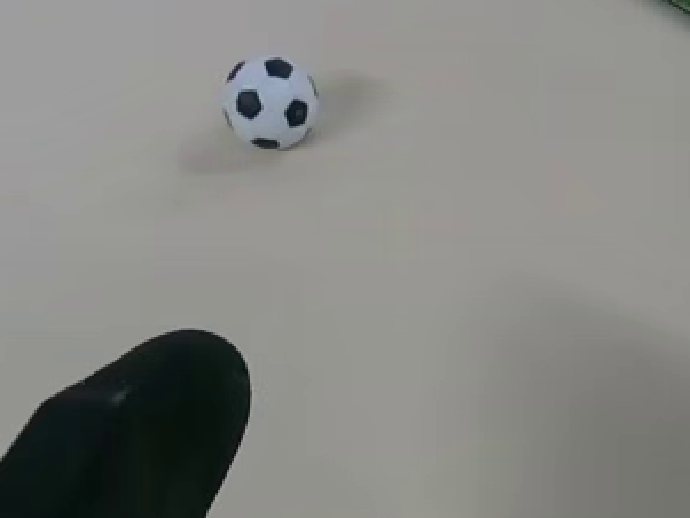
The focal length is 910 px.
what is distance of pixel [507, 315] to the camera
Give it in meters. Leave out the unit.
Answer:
0.172
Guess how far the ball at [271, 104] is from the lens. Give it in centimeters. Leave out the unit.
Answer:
23.6
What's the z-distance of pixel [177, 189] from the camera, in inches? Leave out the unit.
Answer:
9.7
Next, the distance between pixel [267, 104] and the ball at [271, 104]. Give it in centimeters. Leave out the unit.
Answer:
0.1
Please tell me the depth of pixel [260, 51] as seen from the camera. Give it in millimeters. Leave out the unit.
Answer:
295
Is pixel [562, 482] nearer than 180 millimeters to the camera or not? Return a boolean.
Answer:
True
